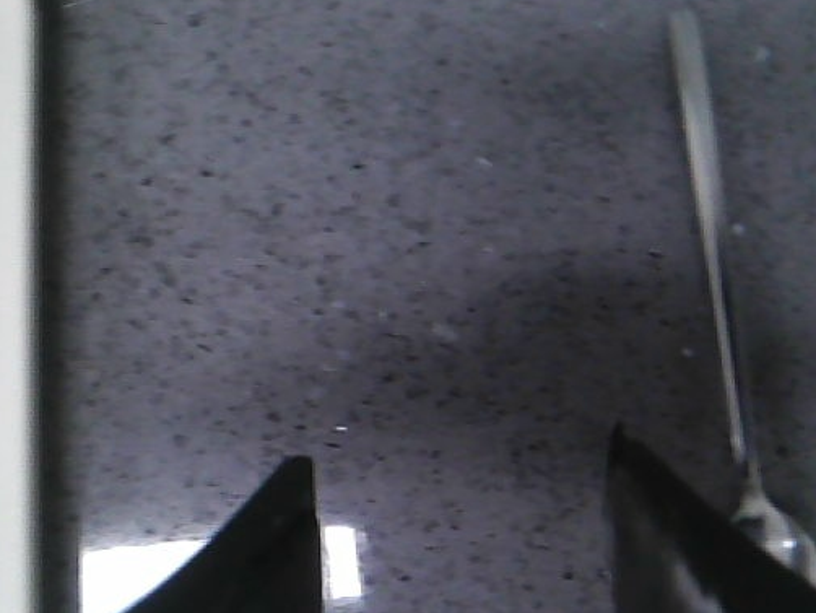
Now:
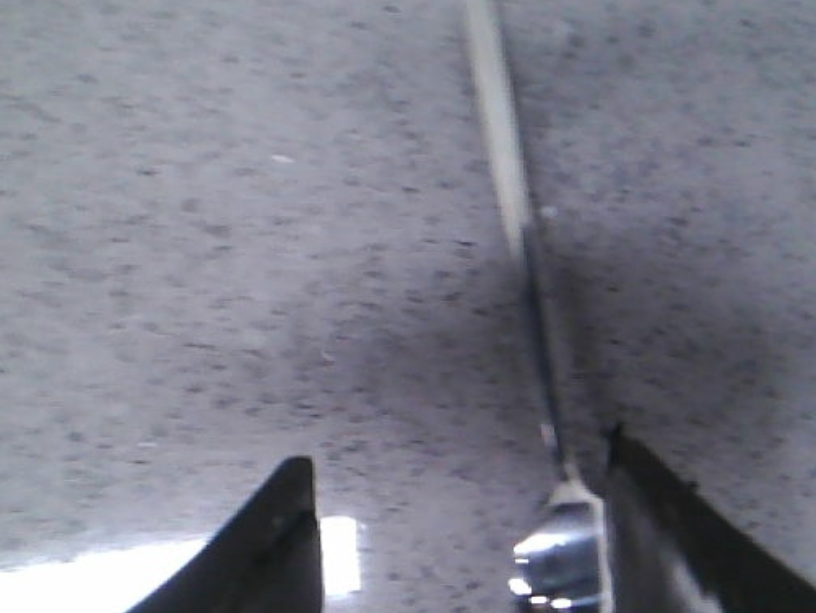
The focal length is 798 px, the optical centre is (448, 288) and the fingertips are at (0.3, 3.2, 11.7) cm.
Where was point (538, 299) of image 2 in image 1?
[731, 313]
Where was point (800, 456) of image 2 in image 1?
out of view
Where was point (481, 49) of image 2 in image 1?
[687, 67]
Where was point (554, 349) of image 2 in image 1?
[741, 363]
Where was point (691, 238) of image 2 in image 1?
out of view
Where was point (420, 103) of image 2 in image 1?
[619, 115]
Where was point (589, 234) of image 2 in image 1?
[777, 254]
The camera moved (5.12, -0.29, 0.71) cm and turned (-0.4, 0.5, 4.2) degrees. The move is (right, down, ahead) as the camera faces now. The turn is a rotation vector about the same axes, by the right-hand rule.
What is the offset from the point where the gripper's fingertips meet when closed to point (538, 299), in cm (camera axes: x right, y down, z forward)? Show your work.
In image 1: (731, 313)
Lens distortion: small
Without the rotation = (731, 313) rotated by (0.4, -0.5, -4.2) degrees = (724, 287)
Disparity in x = 724 - 538 = 186 px
Pixels from centre = 724 - 448 = 276 px
Depth = (focal length × move right - pixels from centre × move ahead) / disparity = (798 × 5.12 - 276 × 0.71) / 186 = (4085.76 - 195.96) / 186 = 3889.8 / 186 = 20.9 cm
Right of the camera = (x - centre x) × depth / focal length = (538 - 448) × 20.9 / 798 = 2.4 cm
Down from the camera = (y - centre y) × depth / focal length = (299 - 288) × 20.9 / 798 = 0.3 cm
Offset = (right, down, depth) - fingertips = (2.4, 0.3, 20.9) - (0.3, 3.2, 11.7) = (2.1, -2.9, 9.2) cm
If I closed now, would that point be between the fingertips? no
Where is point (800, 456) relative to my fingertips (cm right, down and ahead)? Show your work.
In image 1: out of view, so can't triangulate
Estimated depth ≈ 22.1 cm
Right of the camera = (x - centre x) × depth / focal length = (800 - 448) × 22.1 / 798 = 9.7 cm
Down from the camera = (y - centre y) × depth / focal length = (456 - 288) × 22.1 / 798 = 4.7 cm
Offset = (right, down, depth) - fingertips = (9.7, 4.7, 22.1) - (0.3, 3.2, 11.7) = (9.4, 1.5, 10.4) cm
If I closed now, would that point be between the fingertips? no
